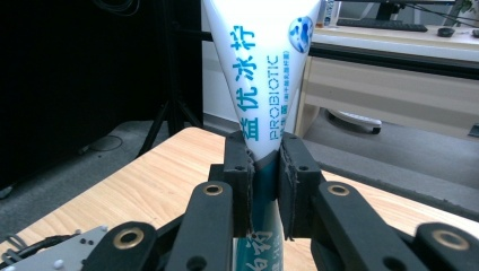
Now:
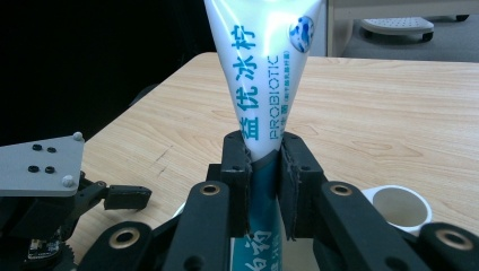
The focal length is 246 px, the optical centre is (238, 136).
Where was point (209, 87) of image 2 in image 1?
[193, 165]
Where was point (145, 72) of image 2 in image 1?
[126, 109]
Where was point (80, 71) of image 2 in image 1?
[64, 98]
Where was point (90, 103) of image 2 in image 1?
[64, 129]
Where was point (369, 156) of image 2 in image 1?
[304, 258]
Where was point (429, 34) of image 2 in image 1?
[378, 129]
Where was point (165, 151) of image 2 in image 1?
[149, 223]
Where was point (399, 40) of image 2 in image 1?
[355, 127]
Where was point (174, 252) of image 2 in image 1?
on the gripper
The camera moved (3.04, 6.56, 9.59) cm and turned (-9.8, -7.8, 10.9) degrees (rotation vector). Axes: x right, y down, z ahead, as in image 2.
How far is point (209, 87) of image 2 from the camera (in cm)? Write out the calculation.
Same point in image 1: (193, 165)
Lens distortion: small
Without the rotation = (193, 165) rotated by (9.8, 7.8, -10.9) degrees = (229, 128)
Disparity in y = 128 − 87 = 41 px
Pixels from centre = 128 − 136 = -8 px
Depth = (focal length × move down − pixels from centre × move ahead) / disparity = (246 × 6.56 − (-8) × 9.59) / 41 = (1613.76 − (-76.72)) / 41 = 1690.48 / 41 = 41.2 cm
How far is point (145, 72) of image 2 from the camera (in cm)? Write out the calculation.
Same point in image 1: (126, 109)
Lens distortion: small
Without the rotation = (126, 109) rotated by (9.8, 7.8, -10.9) degrees = (155, 86)
Disparity in y = 86 − 72 = 14 px
Pixels from centre = 86 − 136 = -50 px
Depth = (focal length × move down − pixels from centre × move ahead) / disparity = (246 × 6.56 − (-50) × 9.59) / 14 = (1613.76 − (-479.5)) / 14 = 2093.26 / 14 = 149.5 cm
